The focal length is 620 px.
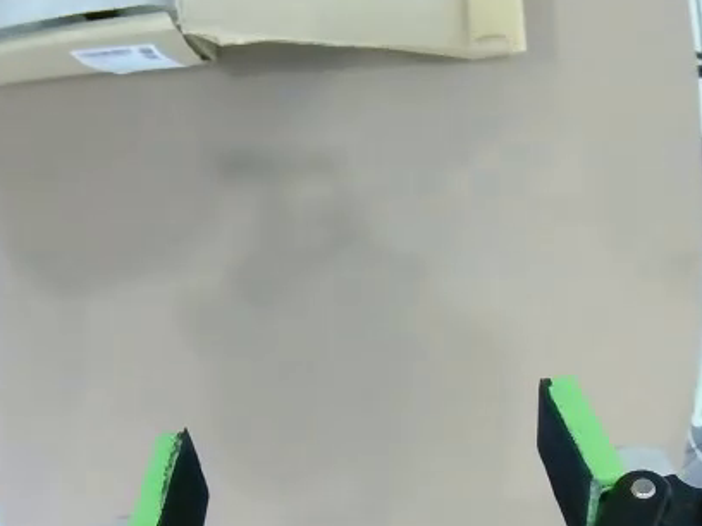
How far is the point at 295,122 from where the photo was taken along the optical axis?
0.416 meters

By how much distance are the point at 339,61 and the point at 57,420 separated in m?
0.345

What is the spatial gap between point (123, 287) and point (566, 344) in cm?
33.1

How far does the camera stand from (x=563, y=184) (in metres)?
0.430

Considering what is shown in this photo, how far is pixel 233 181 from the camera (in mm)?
419

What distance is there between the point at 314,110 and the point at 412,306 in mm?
153

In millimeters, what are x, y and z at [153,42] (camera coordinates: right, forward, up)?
(-105, 311, 121)

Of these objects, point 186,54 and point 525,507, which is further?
point 525,507

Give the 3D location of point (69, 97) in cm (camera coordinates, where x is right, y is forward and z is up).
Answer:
(-19.9, 40.3, 12.1)

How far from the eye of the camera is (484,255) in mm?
437

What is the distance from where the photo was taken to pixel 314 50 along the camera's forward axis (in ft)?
1.342

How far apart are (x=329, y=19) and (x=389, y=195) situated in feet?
0.433

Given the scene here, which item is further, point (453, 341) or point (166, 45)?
point (453, 341)

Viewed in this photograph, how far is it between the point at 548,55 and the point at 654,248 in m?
0.165

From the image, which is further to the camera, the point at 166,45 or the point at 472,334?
the point at 472,334

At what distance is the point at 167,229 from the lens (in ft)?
1.383

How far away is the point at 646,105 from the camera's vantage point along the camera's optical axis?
0.422 metres

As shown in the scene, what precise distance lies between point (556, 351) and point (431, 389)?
100 mm

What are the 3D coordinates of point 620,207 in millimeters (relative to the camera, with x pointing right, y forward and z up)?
(201, 434, 42)

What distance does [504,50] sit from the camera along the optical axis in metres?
0.393

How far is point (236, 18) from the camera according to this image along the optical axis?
30.9 centimetres
